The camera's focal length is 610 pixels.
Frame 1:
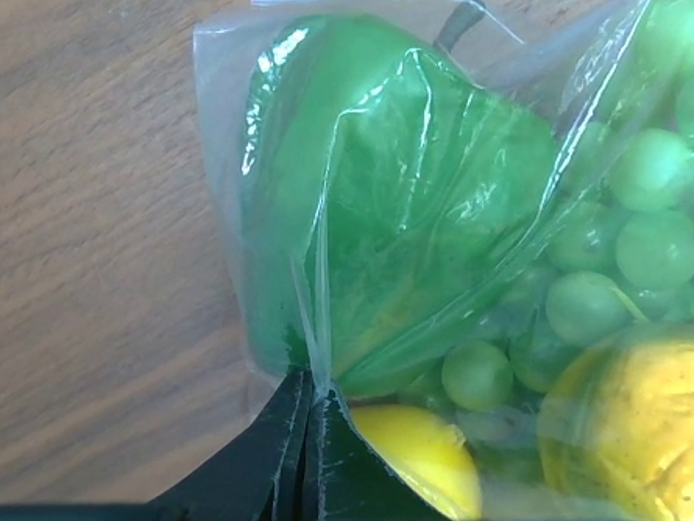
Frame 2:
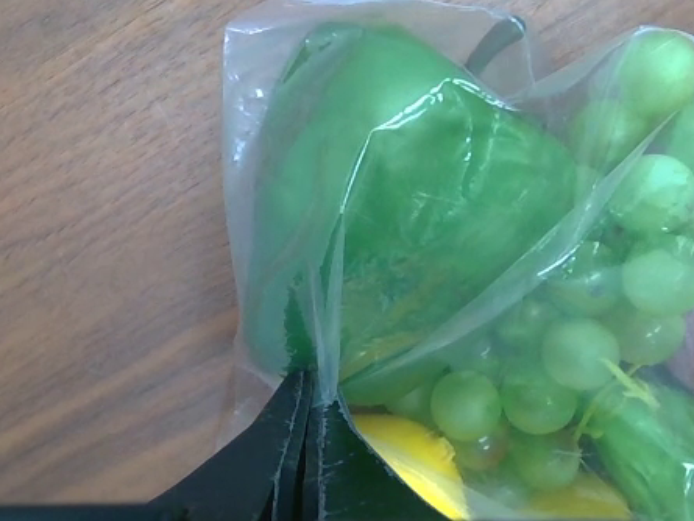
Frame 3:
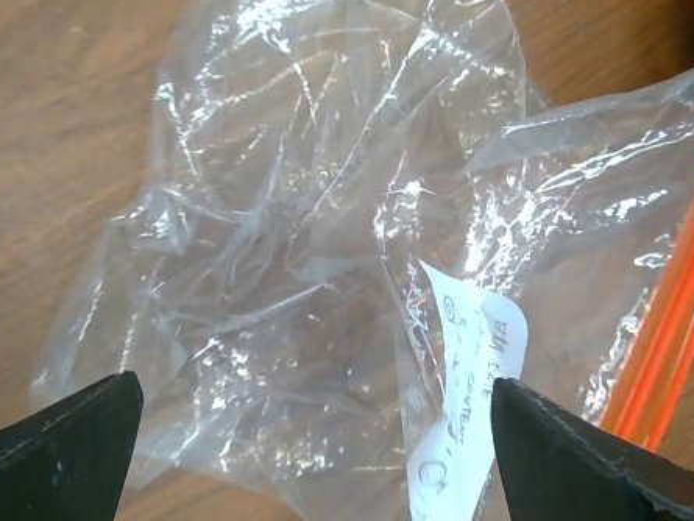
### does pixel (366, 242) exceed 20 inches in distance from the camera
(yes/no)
No.

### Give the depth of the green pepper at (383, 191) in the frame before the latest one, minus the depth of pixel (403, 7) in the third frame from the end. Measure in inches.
-2 inches.

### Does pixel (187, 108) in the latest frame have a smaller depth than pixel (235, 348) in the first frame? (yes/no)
No.

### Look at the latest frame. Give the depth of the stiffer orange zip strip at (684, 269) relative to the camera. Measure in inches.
~8 inches.

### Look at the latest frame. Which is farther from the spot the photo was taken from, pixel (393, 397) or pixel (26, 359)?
Pixel (393, 397).

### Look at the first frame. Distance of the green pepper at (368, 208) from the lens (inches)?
~6 inches.

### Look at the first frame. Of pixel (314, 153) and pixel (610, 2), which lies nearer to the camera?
Pixel (314, 153).

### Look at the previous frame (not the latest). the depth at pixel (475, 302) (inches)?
~6 inches.

